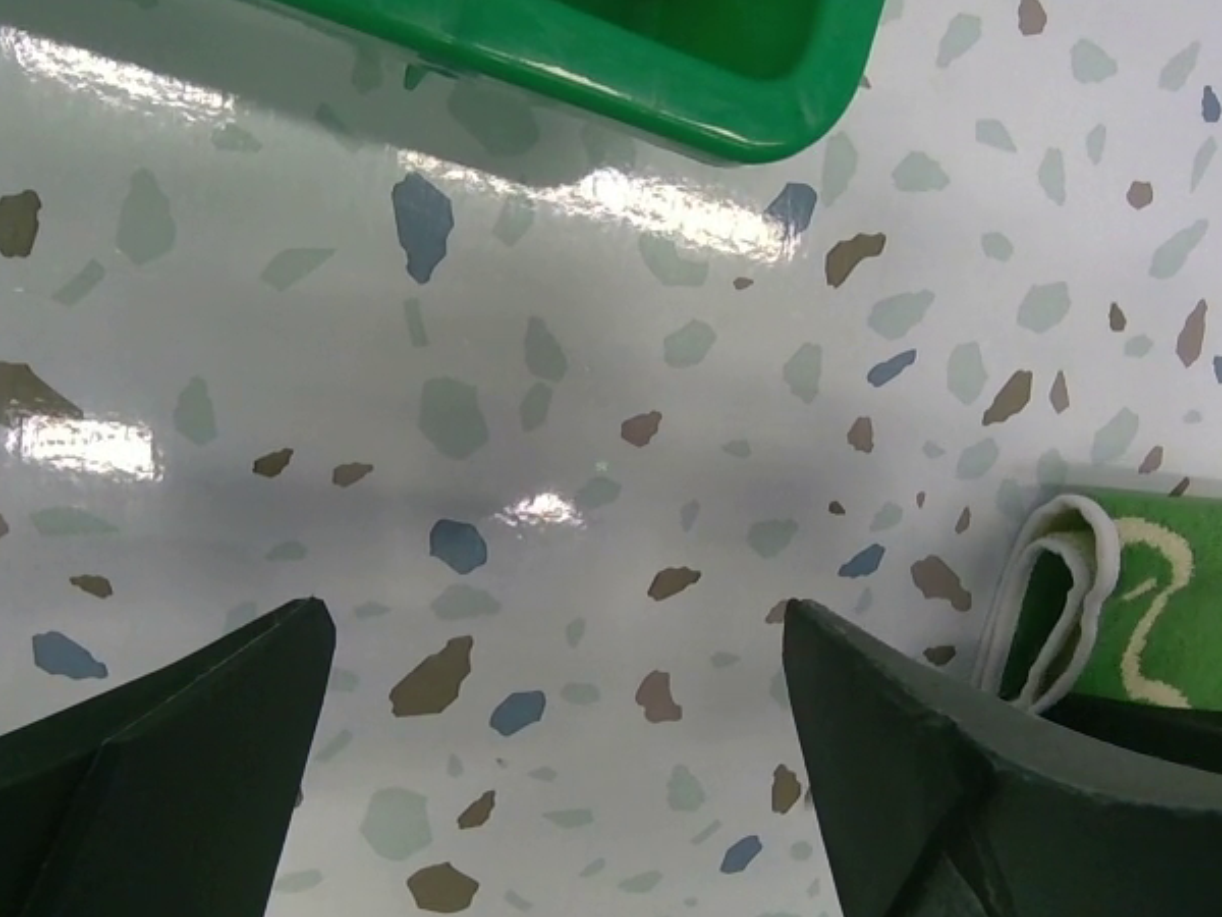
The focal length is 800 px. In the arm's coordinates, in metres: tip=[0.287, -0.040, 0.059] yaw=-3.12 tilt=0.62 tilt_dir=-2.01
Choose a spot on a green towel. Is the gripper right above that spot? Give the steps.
Green towel: pixel (1135, 618)
Where the gripper would land: (499, 527)
Gap right in the picture ≈ 0.201 m
Gap up in the picture ≈ -0.047 m
Picture right, in the arm's axes = (cos(yaw), sin(yaw)) = (cos(-3.12), sin(-3.12)) = (-1.000, -0.022)
Picture up, in the arm's axes = (-sin(yaw), cos(yaw)) = (0.022, -1.000)
Move = gap right × picture right + gap up × picture up = 0.201 × (-1.000, -0.022) + (-0.047) × (0.022, -1.000) = (-0.202, 0.043) m
New position = tip + move = (0.287, -0.040) + (-0.202, 0.043) = (0.085, 0.003) m
Distance to move = √((-0.202)² + 0.043²) = 0.207 m
Lined up (within 0.02 m)? 0.207 ≥ 0.02, so no
